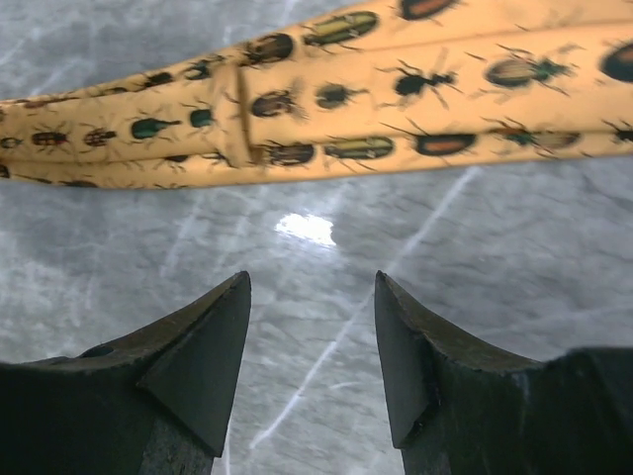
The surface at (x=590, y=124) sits 13.5cm from the camera.
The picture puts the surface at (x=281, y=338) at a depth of 21.1cm.
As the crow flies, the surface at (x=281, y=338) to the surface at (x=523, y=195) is 13.8cm.
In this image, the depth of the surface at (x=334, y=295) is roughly 19.3cm.
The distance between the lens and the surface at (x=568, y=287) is 15.3cm.
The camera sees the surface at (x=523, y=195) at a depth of 15.2cm.
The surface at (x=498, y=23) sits 13.3cm from the camera.
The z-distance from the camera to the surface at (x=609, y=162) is 13.9cm.
